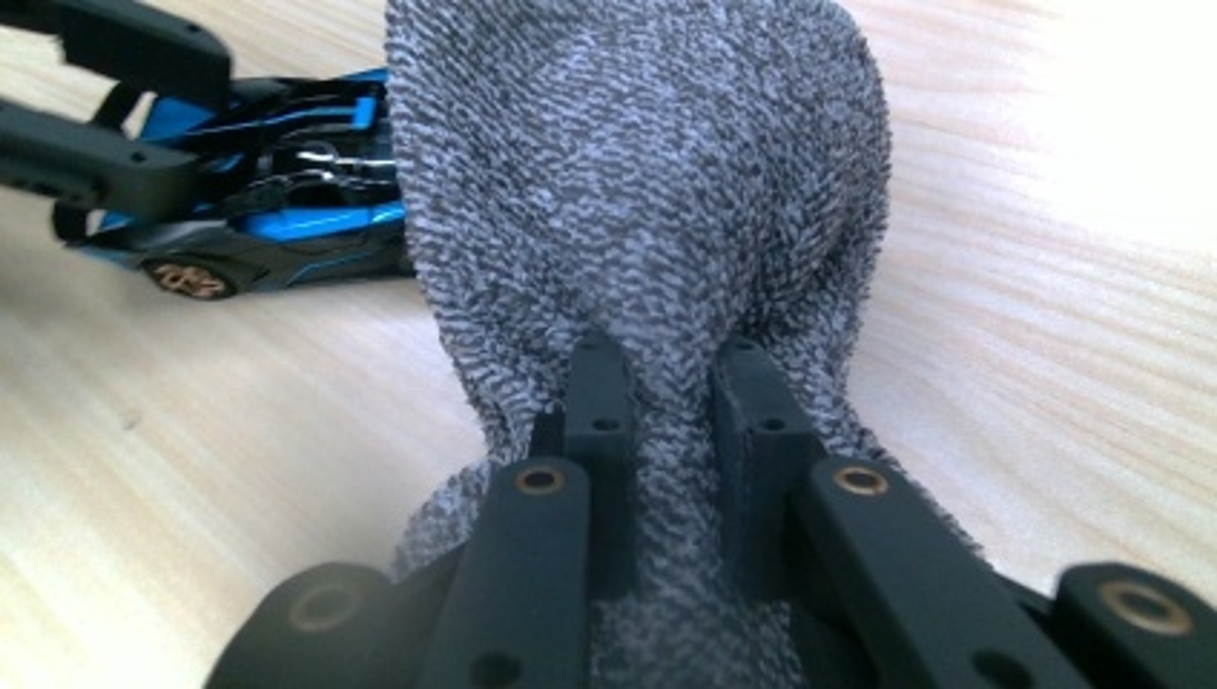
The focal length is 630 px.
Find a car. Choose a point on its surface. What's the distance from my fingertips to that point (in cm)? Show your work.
Where the fingertips would meet: pixel (656, 380), depth ≈ 11.2 cm
Car: pixel (294, 222), depth ≈ 16.3 cm
Forward = object depth − fingertip depth = 16.3 − 11.2 = 5.1 cm
Right of the fingertips ≈ -9.1 cm
Down from the fingertips ≈ -3.8 cm
Straight-line distance = √(forward² + right² + down²) = √(5.1² + (-9.1)² + (-3.8)²) = 11.1 cm
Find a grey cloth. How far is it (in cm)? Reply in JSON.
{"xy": [641, 139], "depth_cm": 9.6}
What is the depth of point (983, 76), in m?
0.19
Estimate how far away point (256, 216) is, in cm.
16.4
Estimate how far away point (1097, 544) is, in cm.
13.0
